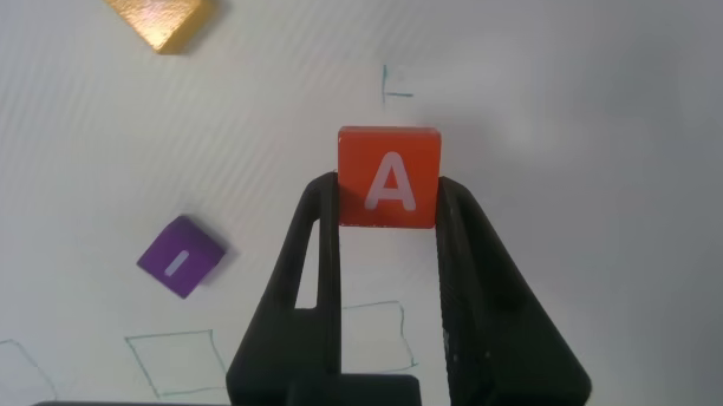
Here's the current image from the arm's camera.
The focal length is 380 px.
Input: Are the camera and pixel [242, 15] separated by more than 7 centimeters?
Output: Yes
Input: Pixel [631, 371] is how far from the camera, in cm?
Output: Approximately 22 centimeters
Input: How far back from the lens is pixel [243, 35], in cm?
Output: Approximately 16 centimeters
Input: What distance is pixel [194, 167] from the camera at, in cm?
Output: Approximately 18 centimeters
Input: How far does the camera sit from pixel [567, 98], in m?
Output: Approximately 0.17 meters
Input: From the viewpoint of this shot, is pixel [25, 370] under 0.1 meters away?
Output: No
